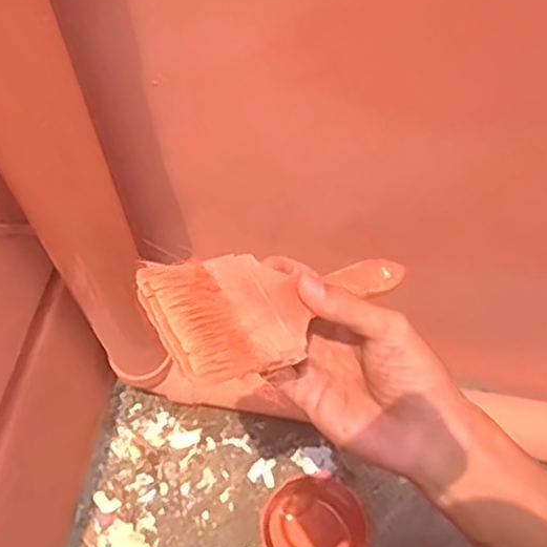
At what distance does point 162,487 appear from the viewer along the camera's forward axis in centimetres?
74.8

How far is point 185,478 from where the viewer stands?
2.467 ft

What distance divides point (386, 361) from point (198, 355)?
11.7 centimetres

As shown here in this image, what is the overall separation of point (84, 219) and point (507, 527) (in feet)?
1.012

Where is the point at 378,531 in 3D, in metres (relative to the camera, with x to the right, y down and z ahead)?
(0.104, 0.256, 0.729)

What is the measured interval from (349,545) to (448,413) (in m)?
0.334

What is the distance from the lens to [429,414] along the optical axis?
387mm

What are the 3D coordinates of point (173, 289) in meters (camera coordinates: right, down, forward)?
(-0.048, 0.007, 0.332)

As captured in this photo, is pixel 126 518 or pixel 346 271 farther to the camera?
pixel 126 518

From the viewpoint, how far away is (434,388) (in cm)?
39.0

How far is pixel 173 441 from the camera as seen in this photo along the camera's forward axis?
0.768 metres

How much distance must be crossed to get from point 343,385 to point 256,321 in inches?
3.52

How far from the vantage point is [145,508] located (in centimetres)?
73.6

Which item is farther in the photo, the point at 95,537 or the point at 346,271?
the point at 95,537

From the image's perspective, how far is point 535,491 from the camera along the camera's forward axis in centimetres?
40.1

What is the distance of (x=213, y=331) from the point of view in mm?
326

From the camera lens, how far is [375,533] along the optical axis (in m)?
0.726

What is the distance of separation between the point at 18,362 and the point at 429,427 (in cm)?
32.5

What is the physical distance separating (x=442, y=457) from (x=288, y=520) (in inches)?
12.93

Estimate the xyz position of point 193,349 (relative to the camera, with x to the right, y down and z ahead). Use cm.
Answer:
(-3.7, 3.4, 31.8)
